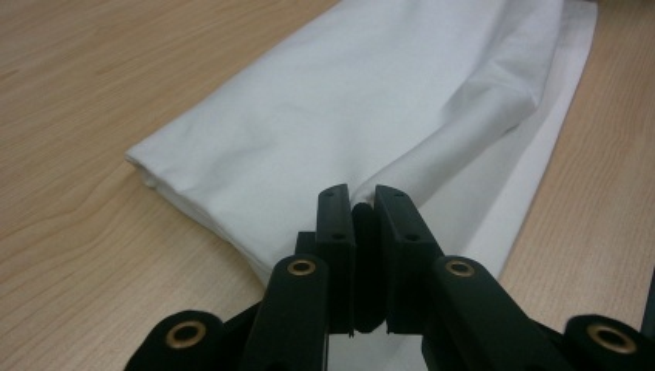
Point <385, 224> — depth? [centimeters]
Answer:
Close to 8.4 cm.
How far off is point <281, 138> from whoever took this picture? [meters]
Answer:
About 0.184 m from the camera.
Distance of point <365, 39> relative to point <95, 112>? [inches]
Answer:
Roughly 7.5 in.
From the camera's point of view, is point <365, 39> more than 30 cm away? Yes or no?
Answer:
No
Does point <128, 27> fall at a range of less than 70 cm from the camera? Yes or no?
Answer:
Yes
